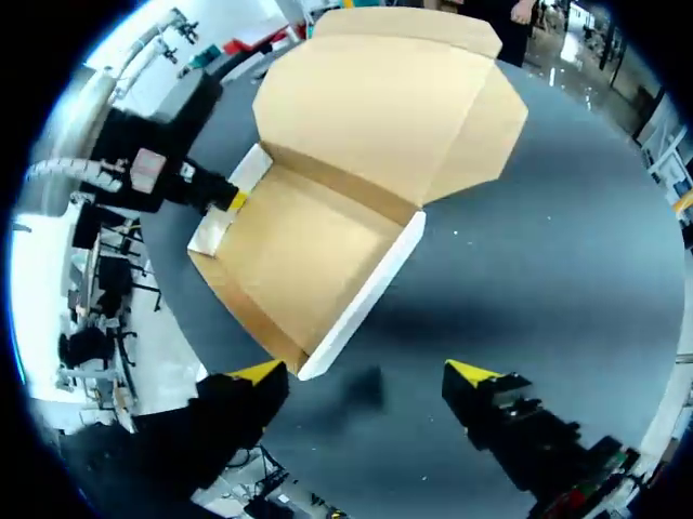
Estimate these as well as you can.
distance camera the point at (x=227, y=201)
roughly 7.7 inches
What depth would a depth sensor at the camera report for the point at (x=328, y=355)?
roughly 6.0 inches
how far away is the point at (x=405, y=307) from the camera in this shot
roughly 6.8 inches
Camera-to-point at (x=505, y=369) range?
roughly 5.7 inches
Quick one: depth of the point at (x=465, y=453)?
roughly 5.3 inches
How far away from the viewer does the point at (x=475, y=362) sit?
roughly 6.0 inches
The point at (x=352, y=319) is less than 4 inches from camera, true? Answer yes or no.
no
